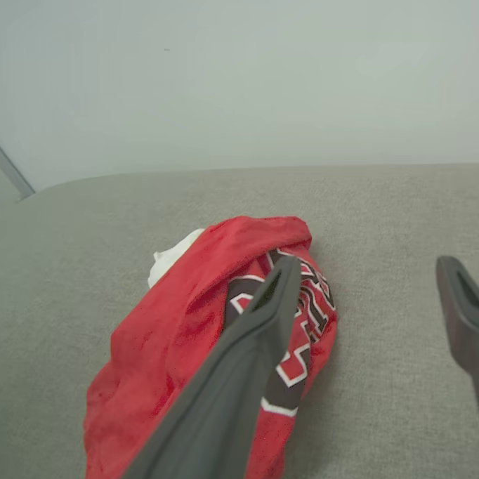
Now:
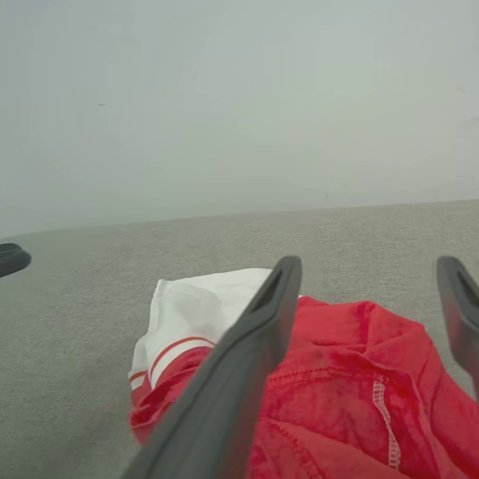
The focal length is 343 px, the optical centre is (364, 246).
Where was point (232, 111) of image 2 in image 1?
[297, 59]
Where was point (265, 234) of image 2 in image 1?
[332, 186]
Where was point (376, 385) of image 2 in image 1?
hidden
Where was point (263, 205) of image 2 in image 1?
[321, 159]
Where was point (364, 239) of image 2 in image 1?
[434, 195]
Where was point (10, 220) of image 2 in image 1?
[82, 163]
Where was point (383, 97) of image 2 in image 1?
[456, 47]
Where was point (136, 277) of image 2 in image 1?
[210, 220]
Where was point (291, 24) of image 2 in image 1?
out of view
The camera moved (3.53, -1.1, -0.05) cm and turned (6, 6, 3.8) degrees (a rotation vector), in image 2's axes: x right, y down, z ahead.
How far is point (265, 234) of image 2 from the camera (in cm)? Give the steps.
Same point in image 1: (332, 186)
Lens distortion: small
Without the rotation = (332, 186) rotated by (-6, -6, -3.8) degrees = (293, 225)
Disparity in x = 293 − 265 = 28 px
Pixels from centre = 293 − 364 = -71 px
Depth = (focal length × move right − pixels from centre × move ahead) / disparity = (343 × 3.53 − (-71) × (-0.05)) / 28 = (1210.79 − 3.55) / 28 = 1207.24 / 28 = 43.1 cm
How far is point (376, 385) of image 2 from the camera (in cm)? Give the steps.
Same point in image 1: hidden, so can't triangulate
Depth ≈ 20.0 cm
